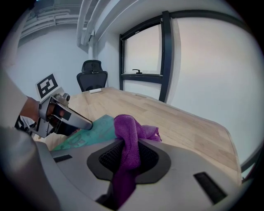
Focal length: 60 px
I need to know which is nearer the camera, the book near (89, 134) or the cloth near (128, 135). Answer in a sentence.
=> Depth-wise, of the book near (89, 134) and the cloth near (128, 135), the nearer is the cloth.
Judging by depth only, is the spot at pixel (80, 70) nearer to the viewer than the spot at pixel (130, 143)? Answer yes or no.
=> no
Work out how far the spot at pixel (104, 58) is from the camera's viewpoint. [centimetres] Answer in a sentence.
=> The spot at pixel (104, 58) appears at a camera distance of 94.5 centimetres.
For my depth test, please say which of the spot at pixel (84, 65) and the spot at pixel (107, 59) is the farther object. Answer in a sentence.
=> In this photo, of the spot at pixel (84, 65) and the spot at pixel (107, 59), the more distant one is the spot at pixel (107, 59).
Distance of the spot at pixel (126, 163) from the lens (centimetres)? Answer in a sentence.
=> From where the picture was taken, the spot at pixel (126, 163) is about 7.7 centimetres away.
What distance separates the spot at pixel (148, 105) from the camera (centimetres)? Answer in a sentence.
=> The distance between the lens and the spot at pixel (148, 105) is 35.1 centimetres.
